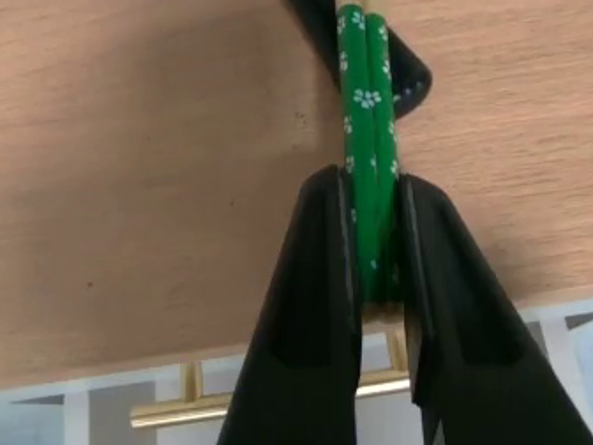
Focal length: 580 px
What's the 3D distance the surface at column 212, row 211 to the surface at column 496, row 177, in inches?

2.6 in.

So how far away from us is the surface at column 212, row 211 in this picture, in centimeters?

13.8 cm.

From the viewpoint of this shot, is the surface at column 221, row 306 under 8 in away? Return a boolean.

True

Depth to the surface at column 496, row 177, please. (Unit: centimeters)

13.0 cm.

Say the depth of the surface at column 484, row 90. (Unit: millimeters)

138 mm.

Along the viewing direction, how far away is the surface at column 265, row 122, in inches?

5.6 in.

